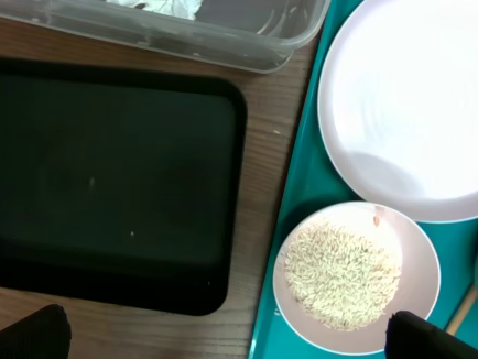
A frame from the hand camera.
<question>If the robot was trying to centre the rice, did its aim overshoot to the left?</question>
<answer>yes</answer>
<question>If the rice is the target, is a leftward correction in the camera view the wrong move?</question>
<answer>yes</answer>
